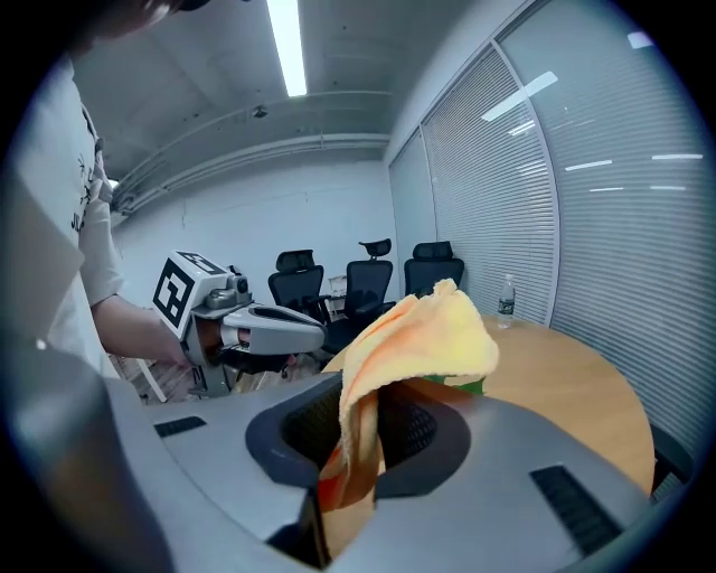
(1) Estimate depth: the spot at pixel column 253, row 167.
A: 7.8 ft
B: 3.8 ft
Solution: A
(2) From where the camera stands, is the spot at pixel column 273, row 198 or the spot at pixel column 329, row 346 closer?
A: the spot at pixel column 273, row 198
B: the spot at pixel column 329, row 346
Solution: B
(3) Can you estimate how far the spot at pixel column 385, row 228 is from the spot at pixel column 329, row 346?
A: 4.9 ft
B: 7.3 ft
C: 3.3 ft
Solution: B
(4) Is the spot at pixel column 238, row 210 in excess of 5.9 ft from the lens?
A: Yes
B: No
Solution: A
